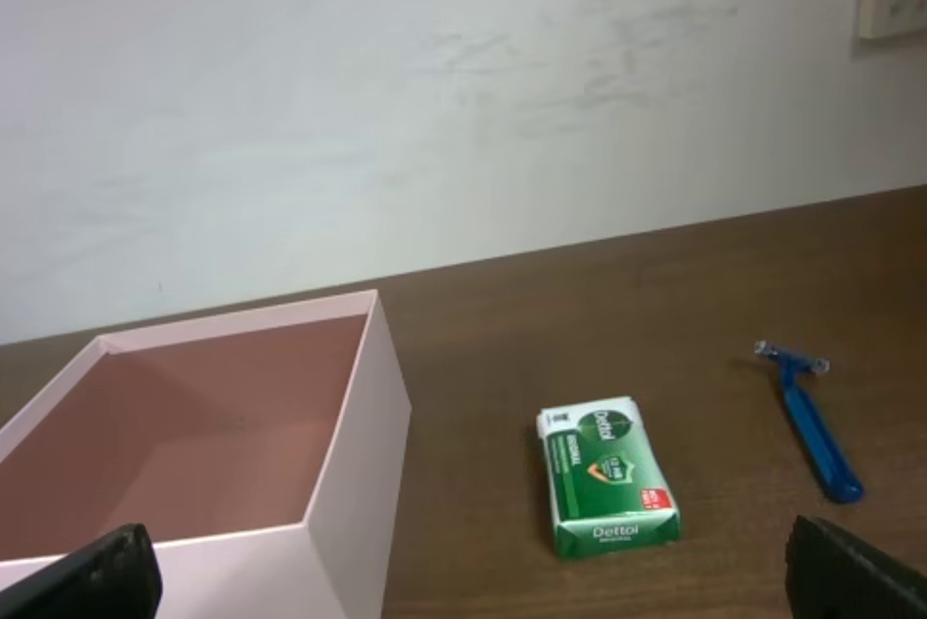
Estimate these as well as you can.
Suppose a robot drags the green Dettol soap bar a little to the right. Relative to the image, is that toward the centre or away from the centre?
away from the centre
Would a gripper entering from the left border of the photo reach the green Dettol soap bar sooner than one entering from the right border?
no
